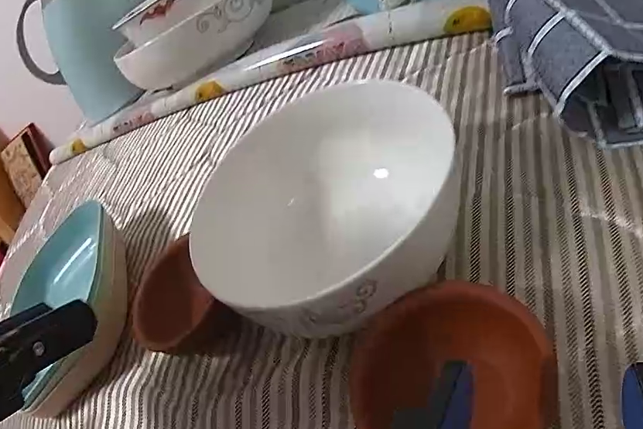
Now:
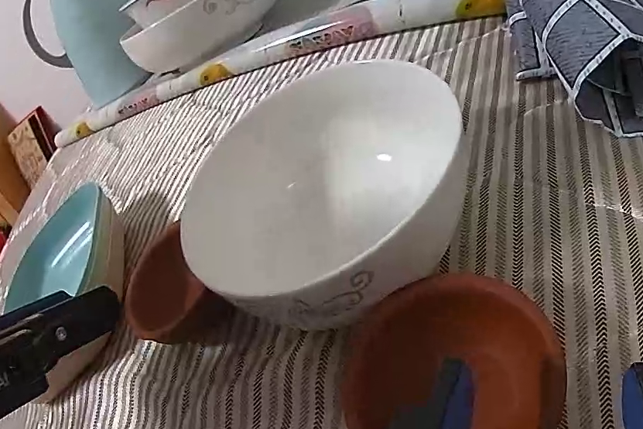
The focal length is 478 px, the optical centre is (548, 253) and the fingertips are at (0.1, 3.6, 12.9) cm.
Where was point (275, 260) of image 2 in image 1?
[280, 273]
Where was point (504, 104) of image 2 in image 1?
[493, 118]
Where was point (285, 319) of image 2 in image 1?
[292, 329]
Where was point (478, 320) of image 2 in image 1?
[474, 327]
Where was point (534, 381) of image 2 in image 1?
[528, 382]
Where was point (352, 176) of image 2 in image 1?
[347, 194]
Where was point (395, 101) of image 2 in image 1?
[388, 119]
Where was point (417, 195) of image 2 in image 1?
[413, 209]
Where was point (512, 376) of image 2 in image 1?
[507, 378]
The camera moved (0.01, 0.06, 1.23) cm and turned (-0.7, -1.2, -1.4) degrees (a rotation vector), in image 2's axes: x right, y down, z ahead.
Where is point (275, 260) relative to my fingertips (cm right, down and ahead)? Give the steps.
Same point in image 1: (280, 273)
Lens distortion: significant, but it mostly cancels in the depth
With the camera's turn undone = (280, 273) rotated by (0.7, 1.2, 1.4) degrees = (293, 261)
Shift in x = 293 - 275 = 18 px
Pixels from centre = 293 - 548 = -255 px
Depth = (focal length × move right - pixels from centre × move ahead) / shift = (478 × 0.01 - (-255) × 1.23) / 18 = (4.78 - (-313.65)) / 18 = 318.43 / 18 = 17.7 cm
Right of the camera ≈ -11.5 cm
Down from the camera ≈ 0.3 cm
From the fingertips = (right, down, depth) - fingertips = (-11.5, 0.3, 17.7) - (0.1, 3.6, 12.9) = (-11.6, -3.3, 4.8) cm
Between the fingers? no
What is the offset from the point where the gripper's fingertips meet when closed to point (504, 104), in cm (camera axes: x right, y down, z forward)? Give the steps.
Same point in image 1: (493, 118)
Lens distortion: small
With the camera's turn undone = (493, 118) rotated by (0.7, 1.2, 1.4) degrees = (506, 111)
Shift in y = 111 - 104 = 7 px, too small to triangulate
Depth by eye ≈ 25.9 cm
Right of the camera ≈ -2.5 cm
Down from the camera ≈ -8.4 cm
From the fingertips = (right, down, depth) - fingertips = (-2.5, -8.4, 25.9) - (0.1, 3.6, 12.9) = (-2.6, -12.0, 13.0) cm
Between the fingers? no
